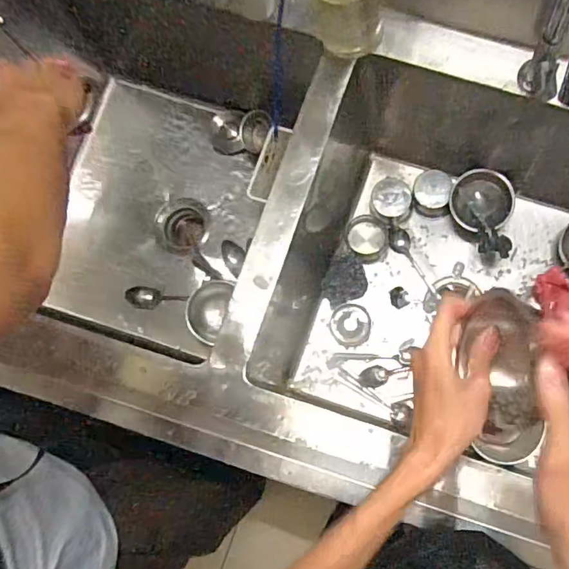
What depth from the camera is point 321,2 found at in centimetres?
74.5

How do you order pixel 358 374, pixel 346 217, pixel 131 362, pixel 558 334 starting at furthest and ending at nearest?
1. pixel 346 217
2. pixel 358 374
3. pixel 131 362
4. pixel 558 334

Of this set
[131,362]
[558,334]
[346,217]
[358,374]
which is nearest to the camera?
[558,334]

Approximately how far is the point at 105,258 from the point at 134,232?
0.250 feet

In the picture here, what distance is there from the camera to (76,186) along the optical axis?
117.4 cm

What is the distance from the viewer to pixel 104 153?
3.886 feet

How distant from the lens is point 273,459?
0.660 metres

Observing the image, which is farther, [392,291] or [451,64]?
[392,291]

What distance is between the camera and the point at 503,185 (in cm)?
92.2

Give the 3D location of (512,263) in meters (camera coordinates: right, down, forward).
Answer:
(0.439, -0.040, 0.921)

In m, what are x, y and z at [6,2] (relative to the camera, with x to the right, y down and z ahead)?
(-0.446, -0.465, 1.069)

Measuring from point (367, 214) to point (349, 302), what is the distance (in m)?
0.174

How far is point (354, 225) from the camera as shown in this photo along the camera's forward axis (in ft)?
3.219

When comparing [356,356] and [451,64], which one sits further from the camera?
[356,356]

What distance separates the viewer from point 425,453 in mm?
361

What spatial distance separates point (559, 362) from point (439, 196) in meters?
0.704

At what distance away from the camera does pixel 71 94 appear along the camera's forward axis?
27.02 inches

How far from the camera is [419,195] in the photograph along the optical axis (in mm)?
963

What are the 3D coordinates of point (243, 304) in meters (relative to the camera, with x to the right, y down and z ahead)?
(-0.046, 0.032, 0.731)

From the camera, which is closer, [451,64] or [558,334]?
[558,334]

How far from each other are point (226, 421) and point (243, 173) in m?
0.563

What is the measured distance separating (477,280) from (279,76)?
482mm

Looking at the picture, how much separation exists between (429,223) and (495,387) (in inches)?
25.12
